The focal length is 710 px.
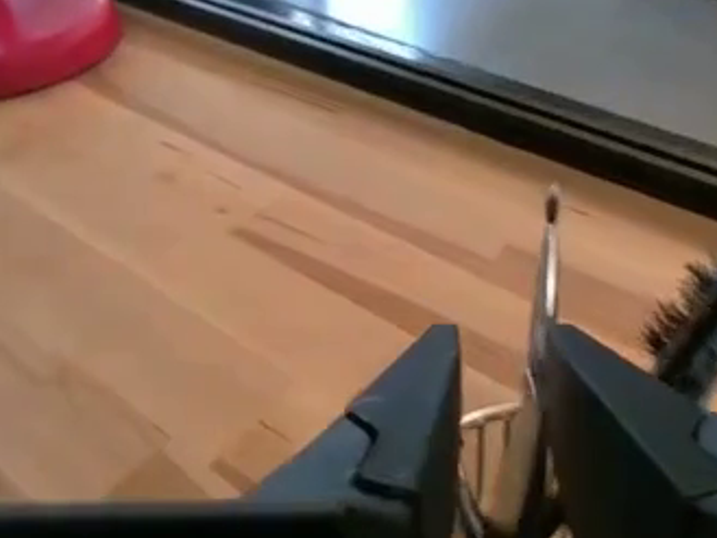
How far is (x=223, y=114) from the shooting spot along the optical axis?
43.9 centimetres

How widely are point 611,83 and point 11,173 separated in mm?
1883

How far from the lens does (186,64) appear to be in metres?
0.49

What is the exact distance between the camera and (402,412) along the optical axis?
75mm

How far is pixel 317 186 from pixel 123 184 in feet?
0.35

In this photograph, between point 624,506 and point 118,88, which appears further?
point 118,88

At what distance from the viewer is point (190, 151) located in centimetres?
41.2

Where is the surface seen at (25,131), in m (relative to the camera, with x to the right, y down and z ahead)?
(-0.197, -0.083, 0.443)

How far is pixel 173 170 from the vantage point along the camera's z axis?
400 millimetres

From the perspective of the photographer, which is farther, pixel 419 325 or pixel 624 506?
pixel 419 325

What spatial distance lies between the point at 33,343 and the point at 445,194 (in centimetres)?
19.9

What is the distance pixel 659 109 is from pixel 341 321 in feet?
5.95

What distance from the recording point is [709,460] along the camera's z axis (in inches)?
2.46

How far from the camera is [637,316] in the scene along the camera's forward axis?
29.1cm

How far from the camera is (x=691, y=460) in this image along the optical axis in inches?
2.46

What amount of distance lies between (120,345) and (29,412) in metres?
0.04

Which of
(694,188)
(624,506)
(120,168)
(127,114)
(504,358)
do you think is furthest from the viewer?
(127,114)

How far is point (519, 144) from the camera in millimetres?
383

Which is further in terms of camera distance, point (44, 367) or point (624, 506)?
point (44, 367)

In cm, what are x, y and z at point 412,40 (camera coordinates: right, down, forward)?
(18.2, -74.7, 226.1)

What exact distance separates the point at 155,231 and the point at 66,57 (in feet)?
0.62

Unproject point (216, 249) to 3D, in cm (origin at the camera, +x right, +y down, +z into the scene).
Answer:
(-6.6, -1.0, 35.0)

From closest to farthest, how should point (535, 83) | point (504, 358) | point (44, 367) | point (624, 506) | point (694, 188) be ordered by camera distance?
point (624, 506) → point (504, 358) → point (44, 367) → point (694, 188) → point (535, 83)
